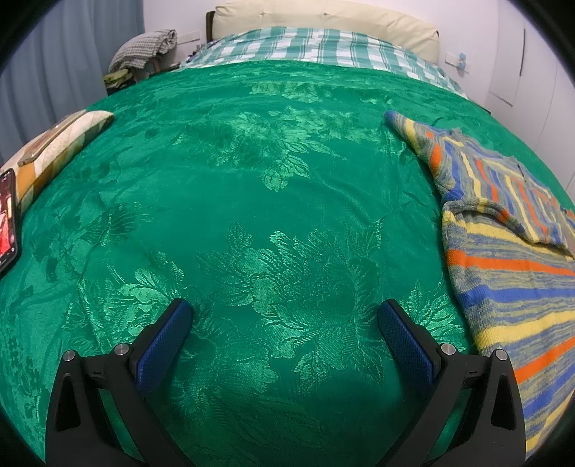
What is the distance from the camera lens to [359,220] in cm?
15.0

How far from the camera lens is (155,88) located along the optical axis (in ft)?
1.594

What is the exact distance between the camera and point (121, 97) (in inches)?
20.25

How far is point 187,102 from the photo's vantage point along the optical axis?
326mm

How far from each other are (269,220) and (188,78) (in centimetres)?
68.7

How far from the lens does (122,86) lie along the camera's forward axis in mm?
1126

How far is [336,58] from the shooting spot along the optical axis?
816 mm

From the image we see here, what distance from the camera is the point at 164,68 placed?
4.268 ft

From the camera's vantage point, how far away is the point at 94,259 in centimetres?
12.0

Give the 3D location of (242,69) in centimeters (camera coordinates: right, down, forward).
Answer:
(-13.8, -53.6, 54.6)

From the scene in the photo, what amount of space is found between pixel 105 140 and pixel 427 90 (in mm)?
901

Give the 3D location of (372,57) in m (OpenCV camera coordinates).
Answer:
(0.461, -0.959, 0.818)
